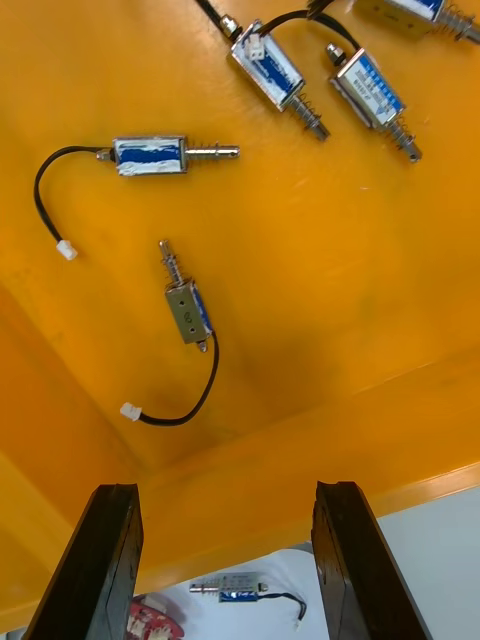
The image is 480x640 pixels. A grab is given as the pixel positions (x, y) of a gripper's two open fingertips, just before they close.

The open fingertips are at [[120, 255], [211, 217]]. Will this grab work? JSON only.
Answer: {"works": false, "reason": "slips"}

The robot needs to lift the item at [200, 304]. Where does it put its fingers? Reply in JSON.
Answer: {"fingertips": [[153, 306], [220, 284]]}

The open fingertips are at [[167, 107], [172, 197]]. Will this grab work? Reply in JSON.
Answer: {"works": true}

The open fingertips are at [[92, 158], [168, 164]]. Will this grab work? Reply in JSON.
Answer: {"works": false, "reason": "finger_hits_object"}

